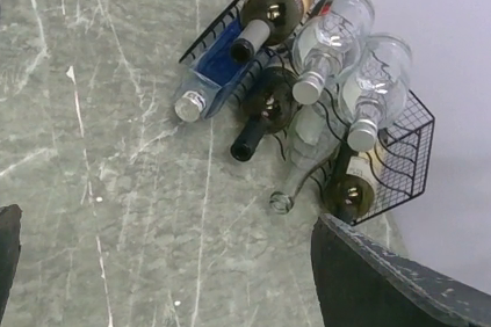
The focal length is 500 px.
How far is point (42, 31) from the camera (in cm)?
60.6
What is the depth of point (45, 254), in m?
0.488
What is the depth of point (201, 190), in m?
0.648
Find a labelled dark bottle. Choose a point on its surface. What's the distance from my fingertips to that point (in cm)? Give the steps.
Where the fingertips would meet: pixel (164, 220), depth ≈ 14.9 cm
Labelled dark bottle: pixel (271, 106), depth ≈ 69.9 cm
Forward = object depth - fingertip depth = 69.9 - 14.9 = 55.0 cm
Right of the fingertips ≈ 12.5 cm
Down from the fingertips ≈ -9.4 cm
Total distance = √(forward² + right² + down²) = √(55.0² + 12.5² + (-9.4)²) = 57.2 cm
